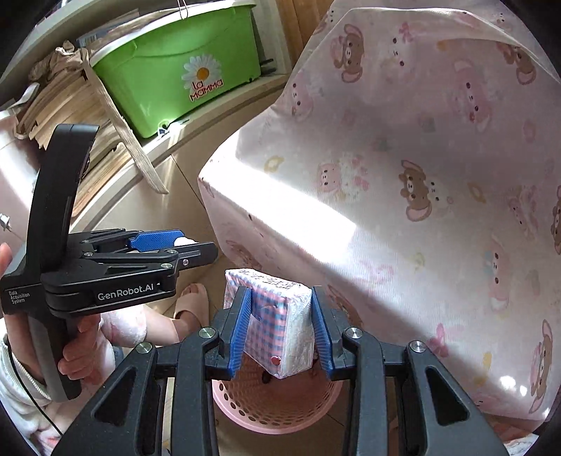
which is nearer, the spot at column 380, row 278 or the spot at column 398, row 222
The spot at column 380, row 278

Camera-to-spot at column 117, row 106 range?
32.0 centimeters

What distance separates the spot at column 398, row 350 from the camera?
6.6 centimeters

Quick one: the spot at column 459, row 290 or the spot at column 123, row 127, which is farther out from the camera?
The spot at column 123, row 127

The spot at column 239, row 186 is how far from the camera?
25.3 centimeters

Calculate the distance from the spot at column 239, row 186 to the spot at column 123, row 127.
31.8 centimeters

